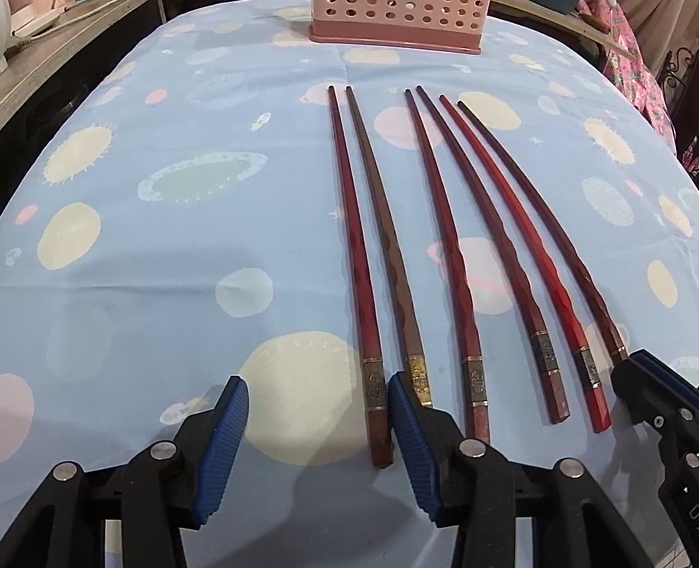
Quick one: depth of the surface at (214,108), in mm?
I'd estimate 216 millimeters.

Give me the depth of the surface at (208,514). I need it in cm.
It's roughly 6.3 centimeters from the lens.

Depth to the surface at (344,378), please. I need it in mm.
Somewhere near 129 millimeters.

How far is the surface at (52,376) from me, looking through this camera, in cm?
Close to 11.3 centimeters.

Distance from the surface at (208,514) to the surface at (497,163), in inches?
Just about 9.0 inches.

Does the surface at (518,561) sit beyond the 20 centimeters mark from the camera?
No

